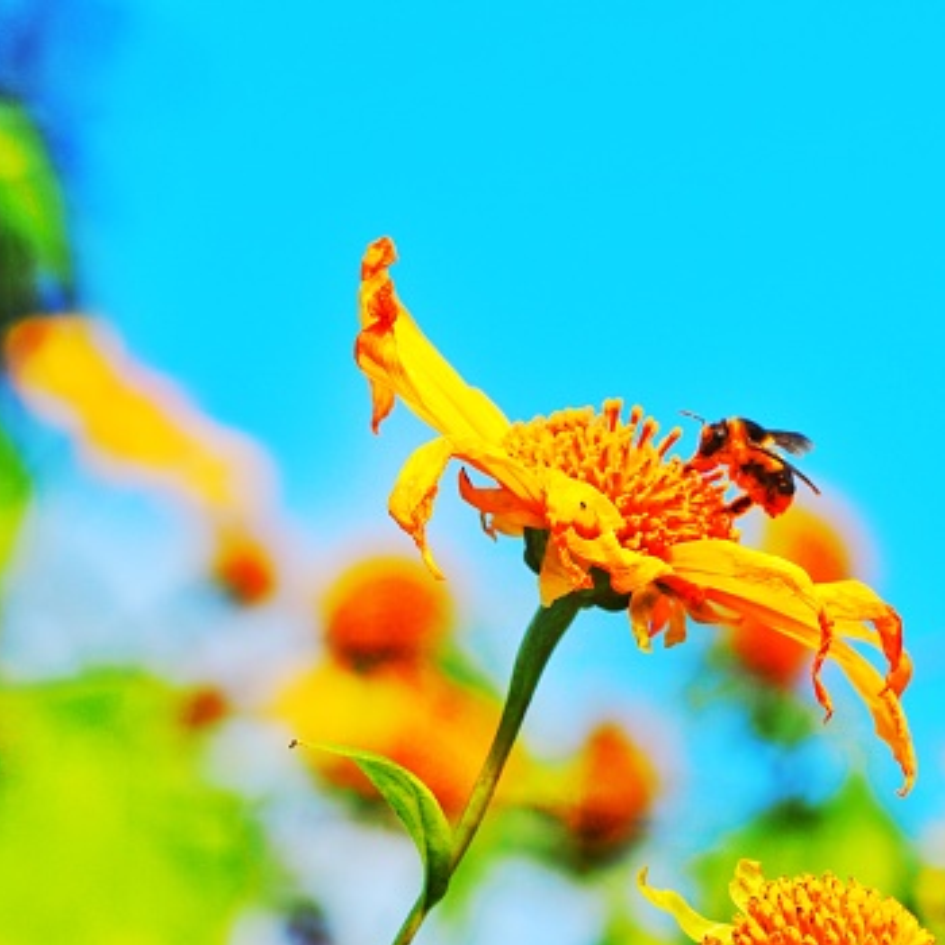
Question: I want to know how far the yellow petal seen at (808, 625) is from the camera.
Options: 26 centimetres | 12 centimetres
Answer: 26 centimetres

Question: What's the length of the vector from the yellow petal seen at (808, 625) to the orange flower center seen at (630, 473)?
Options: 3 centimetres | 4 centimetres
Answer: 3 centimetres

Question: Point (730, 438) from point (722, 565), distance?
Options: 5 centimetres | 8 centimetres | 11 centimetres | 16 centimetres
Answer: 5 centimetres

